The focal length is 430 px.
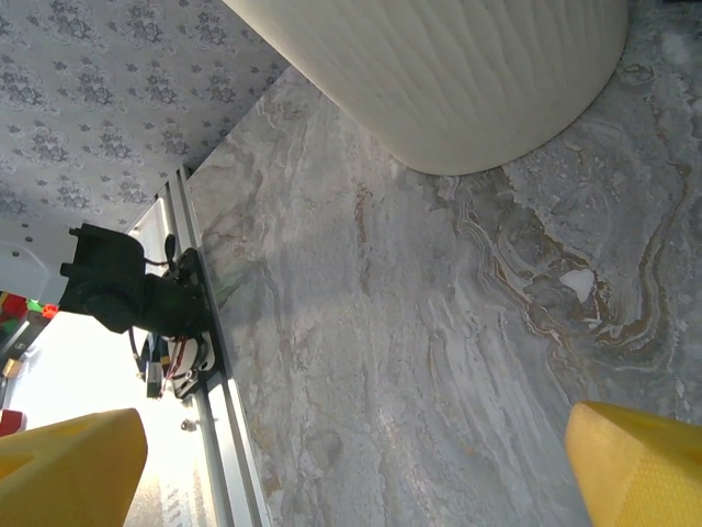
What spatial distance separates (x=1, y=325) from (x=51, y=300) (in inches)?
25.17

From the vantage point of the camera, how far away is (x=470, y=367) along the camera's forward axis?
11.43 inches

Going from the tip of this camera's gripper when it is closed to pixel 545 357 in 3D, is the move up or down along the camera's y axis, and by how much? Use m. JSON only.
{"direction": "down", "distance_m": 0.022}

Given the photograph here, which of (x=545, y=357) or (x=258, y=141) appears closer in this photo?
(x=545, y=357)

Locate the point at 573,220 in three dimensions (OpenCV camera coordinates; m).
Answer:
(0.149, -0.030, 0.287)

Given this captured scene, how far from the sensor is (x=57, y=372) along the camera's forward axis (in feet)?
2.27

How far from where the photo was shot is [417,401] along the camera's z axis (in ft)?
0.99

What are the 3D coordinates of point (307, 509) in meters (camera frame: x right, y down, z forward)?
(-0.034, 0.186, 0.321)

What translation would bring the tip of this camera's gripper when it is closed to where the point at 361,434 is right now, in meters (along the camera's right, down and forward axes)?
(0.006, 0.092, 0.226)

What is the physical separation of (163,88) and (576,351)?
0.64m

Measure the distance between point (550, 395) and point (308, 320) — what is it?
0.711ft

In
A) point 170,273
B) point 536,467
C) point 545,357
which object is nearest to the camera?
point 536,467

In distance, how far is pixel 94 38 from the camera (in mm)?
560

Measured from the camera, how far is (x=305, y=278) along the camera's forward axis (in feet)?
1.39

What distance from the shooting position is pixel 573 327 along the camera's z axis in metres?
0.26

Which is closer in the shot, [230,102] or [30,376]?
[230,102]

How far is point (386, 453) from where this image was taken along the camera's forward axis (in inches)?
11.86

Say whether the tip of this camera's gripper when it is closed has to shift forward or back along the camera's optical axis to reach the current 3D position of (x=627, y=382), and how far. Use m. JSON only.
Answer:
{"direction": "forward", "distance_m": 0.140}

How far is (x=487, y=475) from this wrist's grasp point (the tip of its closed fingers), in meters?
0.20

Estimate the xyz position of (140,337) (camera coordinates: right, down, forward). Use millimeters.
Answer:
(-281, 98, 565)

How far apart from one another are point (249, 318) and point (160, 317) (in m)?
0.10

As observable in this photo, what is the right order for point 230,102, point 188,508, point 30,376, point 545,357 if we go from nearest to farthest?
point 545,357, point 188,508, point 230,102, point 30,376

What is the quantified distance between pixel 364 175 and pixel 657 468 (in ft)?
1.27

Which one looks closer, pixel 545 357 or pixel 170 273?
pixel 545 357

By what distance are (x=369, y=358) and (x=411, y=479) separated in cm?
9.3

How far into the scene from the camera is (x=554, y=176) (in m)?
0.31

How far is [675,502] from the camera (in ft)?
0.21
